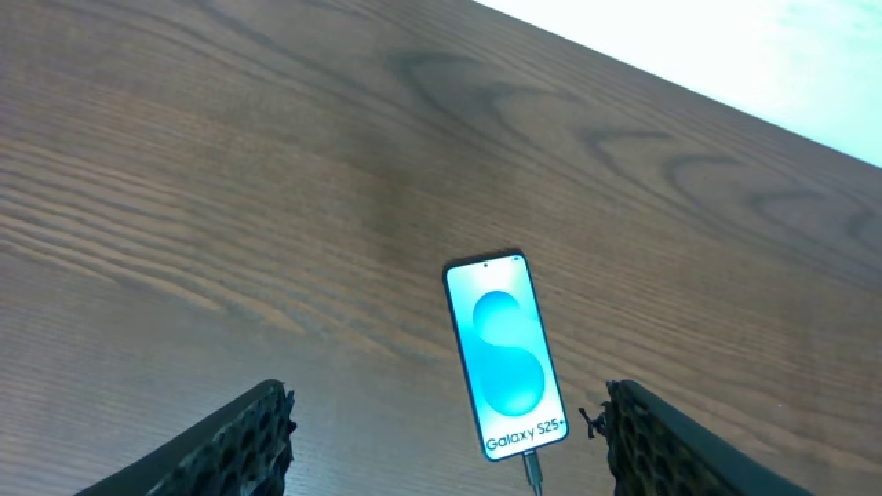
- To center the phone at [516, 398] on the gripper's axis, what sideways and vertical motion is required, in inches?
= right: 2.3 and down: 7.6
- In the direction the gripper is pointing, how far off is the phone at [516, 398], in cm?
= 19.9
